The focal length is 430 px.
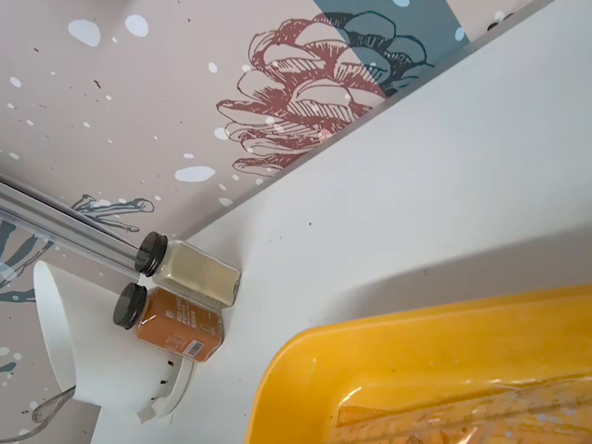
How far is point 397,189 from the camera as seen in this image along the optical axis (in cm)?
36.5

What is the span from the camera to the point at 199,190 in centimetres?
62.4

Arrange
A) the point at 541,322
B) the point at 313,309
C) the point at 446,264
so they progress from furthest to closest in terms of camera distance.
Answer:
1. the point at 313,309
2. the point at 446,264
3. the point at 541,322

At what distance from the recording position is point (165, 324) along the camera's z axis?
1.350 ft

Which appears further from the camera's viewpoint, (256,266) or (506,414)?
(256,266)

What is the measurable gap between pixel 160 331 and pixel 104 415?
0.928ft

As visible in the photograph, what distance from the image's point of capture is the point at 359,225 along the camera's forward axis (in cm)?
37.9

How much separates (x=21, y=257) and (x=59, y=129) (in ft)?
0.735

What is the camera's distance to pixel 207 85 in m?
0.494

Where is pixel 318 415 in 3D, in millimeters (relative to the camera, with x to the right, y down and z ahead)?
(15, 124, 286)

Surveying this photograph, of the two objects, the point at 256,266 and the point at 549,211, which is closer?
the point at 549,211

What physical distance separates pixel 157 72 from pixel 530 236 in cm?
40.2

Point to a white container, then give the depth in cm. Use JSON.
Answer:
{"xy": [98, 354], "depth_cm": 39.8}

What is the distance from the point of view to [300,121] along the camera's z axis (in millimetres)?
511

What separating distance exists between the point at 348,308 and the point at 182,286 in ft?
0.587

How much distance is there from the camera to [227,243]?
1.782ft

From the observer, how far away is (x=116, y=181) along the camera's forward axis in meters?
0.634

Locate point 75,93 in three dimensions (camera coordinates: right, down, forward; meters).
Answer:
(-0.265, -0.140, 0.527)
